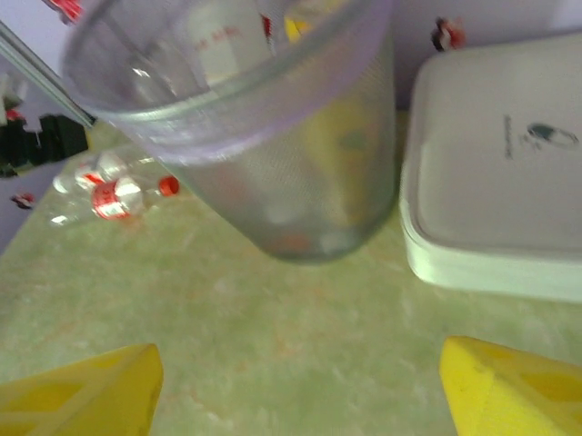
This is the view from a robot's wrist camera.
whats closer to the camera the spot at (33, 62) or the spot at (294, 311)

The spot at (294, 311)

When you look at this photo, can you tell me which of the two, the spot at (401, 238) or the spot at (459, 355), is positioned farther away from the camera that took it?

The spot at (401, 238)

In three-dimensional space, how far apart are the spot at (499, 412) and the spot at (33, 62)? Say it as you would aloud.

Ninety-one centimetres

Looking at this photo, what's the depth of the spot at (568, 40)? Say it as you would aloud.

Thirty-six centimetres

Which one's further back, the spot at (146, 115) or the spot at (499, 412)?

The spot at (146, 115)

how far is the spot at (146, 115) from the spot at (294, 311) in real life
Say it as you would aloud.

Twenty-eight centimetres

What's the spatial distance between the spot at (401, 238) and the spot at (568, 40)? Say it as you would aloud.

Twenty-six centimetres

